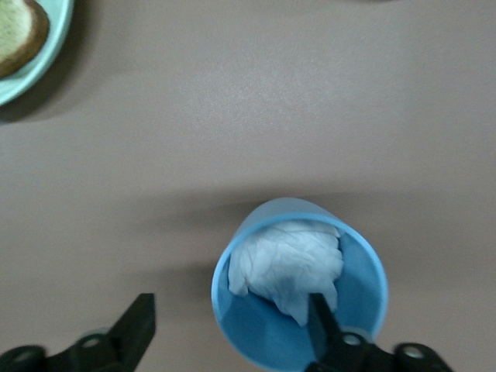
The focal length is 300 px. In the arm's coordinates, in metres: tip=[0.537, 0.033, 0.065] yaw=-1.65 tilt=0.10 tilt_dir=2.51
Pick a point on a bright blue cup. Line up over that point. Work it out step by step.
Bright blue cup: at (267, 336)
Where the gripper would land: (235, 282)
Error right in the picture ≈ 0.019 m
Error up in the picture ≈ -0.030 m
Picture right, in the arm's axes = (cos(yaw), sin(yaw)) = (cos(-1.65), sin(-1.65)) = (-0.079, -0.997)
Picture up, in the arm's axes = (-sin(yaw), cos(yaw)) = (0.997, -0.079)
Move = error right * picture right + error up * picture up = 0.019 * (-0.079, -0.997) + (-0.030) * (0.997, -0.079) = (-0.031, -0.017) m
New position = tip + move = (0.537, 0.033) + (-0.031, -0.017) = (0.506, 0.016) m
Distance to move = sqrt((-0.031)^2 + (-0.017)^2) = 0.035 m
Already lined up (within 0.02 m)? 0.035 >= 0.02, so no
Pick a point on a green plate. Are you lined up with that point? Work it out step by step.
Green plate: at (19, 81)
Where the gripper would land: (235, 282)
Error right in the picture ≈ -0.143 m
Error up in the picture ≈ 0.128 m
Picture right, in the arm's axes = (cos(yaw), sin(yaw)) = (cos(-1.65), sin(-1.65)) = (-0.079, -0.997)
Picture up, in the arm's axes = (-sin(yaw), cos(yaw)) = (0.997, -0.079)
Move = error right * picture right + error up * picture up = -0.143 * (-0.079, -0.997) + 0.128 * (0.997, -0.079) = (0.139, 0.132) m
New position = tip + move = (0.537, 0.033) + (0.139, 0.132) = (0.676, 0.165) m
Distance to move = sqrt(0.139^2 + 0.132^2) = 0.192 m
Lined up (within 0.02 m)? 0.192 >= 0.02, so no
